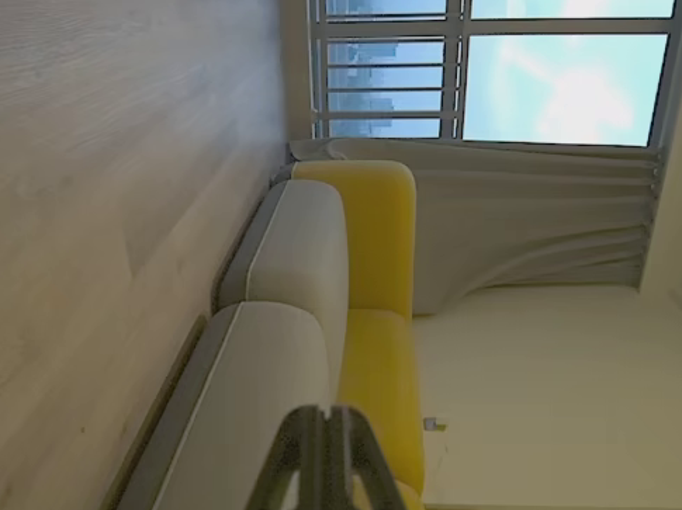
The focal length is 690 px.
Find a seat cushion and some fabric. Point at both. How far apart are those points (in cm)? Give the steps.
Seat cushion: at (381, 388), depth ≈ 263.0 cm
Fabric: at (532, 212), depth ≈ 391.0 cm
Offset across the image ≈ 131.0 cm
Depth offset = 391.0 - 263.0 = 128.0 cm
Total distance = √(offset across the image² + depth offset²) = √(131.0² + 128.0²) = 183.2 cm
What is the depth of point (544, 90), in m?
3.931
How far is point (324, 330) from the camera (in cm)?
211.4
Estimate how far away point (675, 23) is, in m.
3.735
